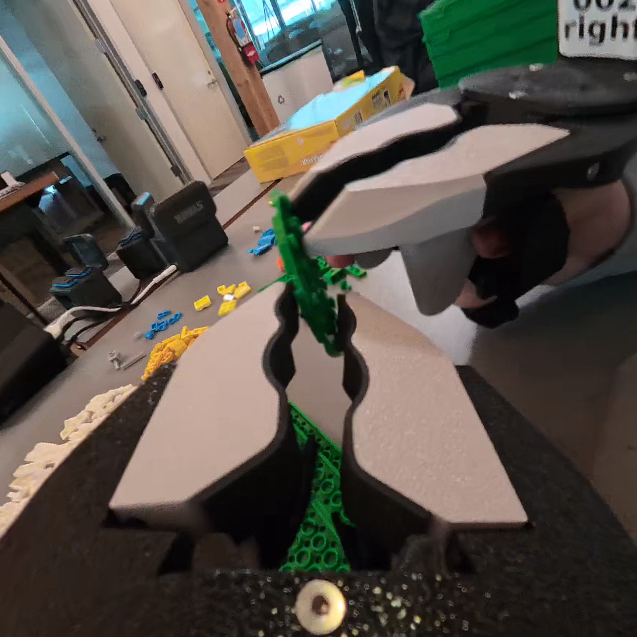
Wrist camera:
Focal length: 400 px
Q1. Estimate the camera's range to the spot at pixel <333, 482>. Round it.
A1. 17 centimeters.

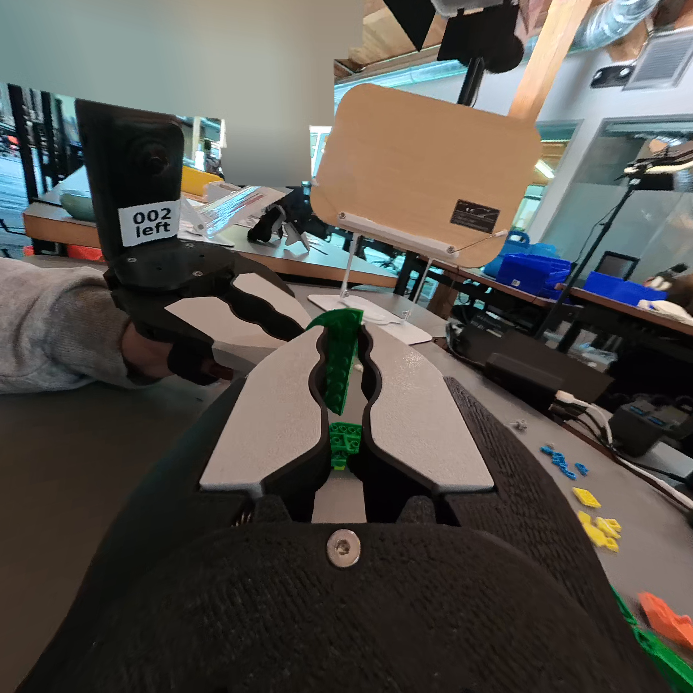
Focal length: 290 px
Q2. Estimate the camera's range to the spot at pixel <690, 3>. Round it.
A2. 244 centimeters.

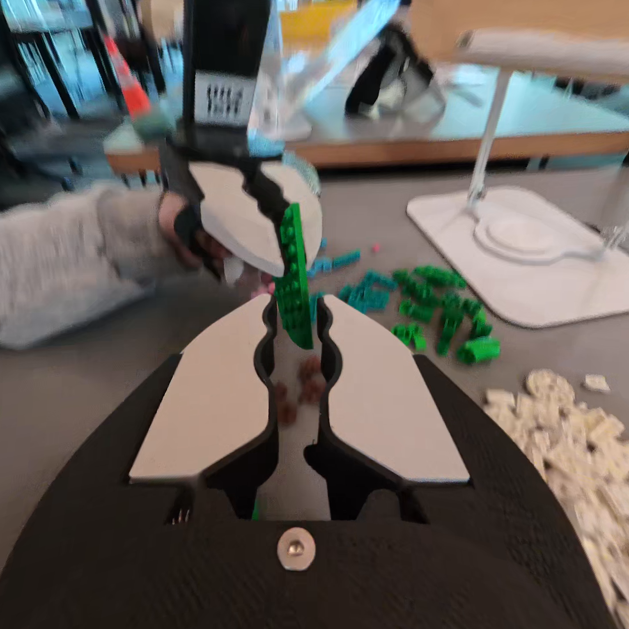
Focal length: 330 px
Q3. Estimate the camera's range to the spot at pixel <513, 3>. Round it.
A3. 27 centimeters.

